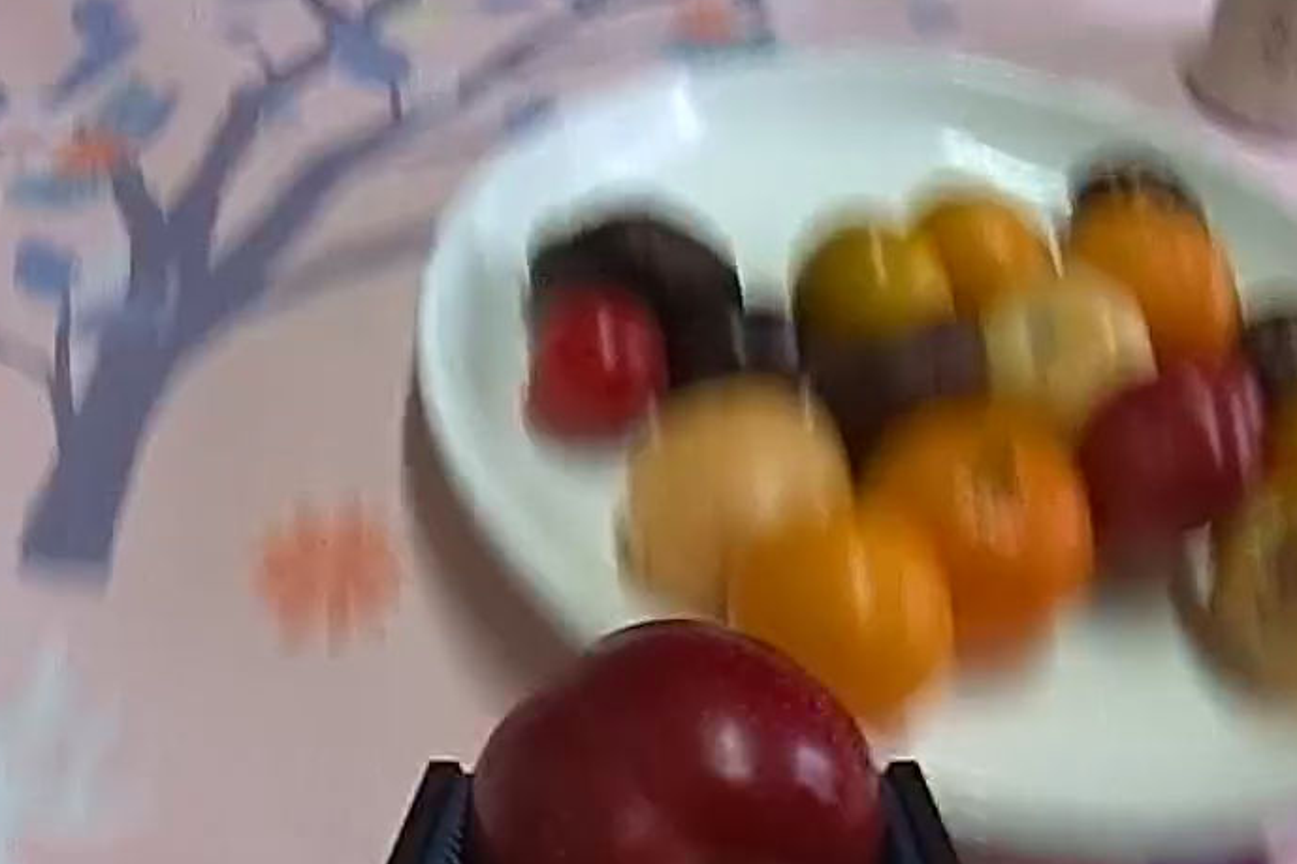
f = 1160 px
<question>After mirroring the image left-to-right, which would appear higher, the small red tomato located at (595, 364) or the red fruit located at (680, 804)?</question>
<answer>The small red tomato.</answer>
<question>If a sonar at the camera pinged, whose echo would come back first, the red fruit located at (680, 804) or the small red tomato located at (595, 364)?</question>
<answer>The red fruit.</answer>
